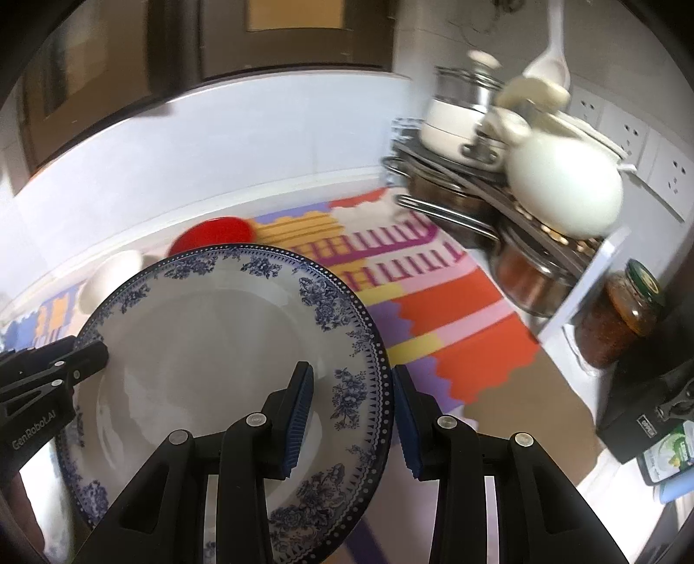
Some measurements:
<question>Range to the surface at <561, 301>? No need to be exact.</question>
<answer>278 millimeters</answer>
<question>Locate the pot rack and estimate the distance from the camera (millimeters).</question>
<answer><515, 214>, 250 millimeters</answer>
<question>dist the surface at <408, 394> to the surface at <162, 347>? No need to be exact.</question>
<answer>162 millimeters</answer>
